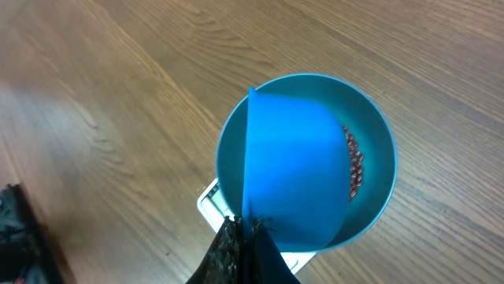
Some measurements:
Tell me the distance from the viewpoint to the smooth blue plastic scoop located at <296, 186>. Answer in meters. 0.100m.
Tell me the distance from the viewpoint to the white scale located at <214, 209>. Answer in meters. 0.347m.
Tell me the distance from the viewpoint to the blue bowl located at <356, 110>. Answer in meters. 0.258m.
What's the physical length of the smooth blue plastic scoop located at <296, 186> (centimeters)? 7.0cm.
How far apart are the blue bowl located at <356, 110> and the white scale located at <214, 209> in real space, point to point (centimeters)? 21.8cm.
